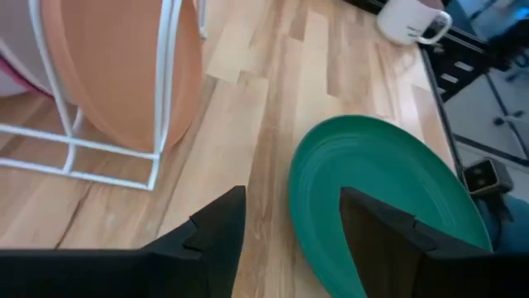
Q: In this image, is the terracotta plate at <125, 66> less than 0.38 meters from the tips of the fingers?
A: yes
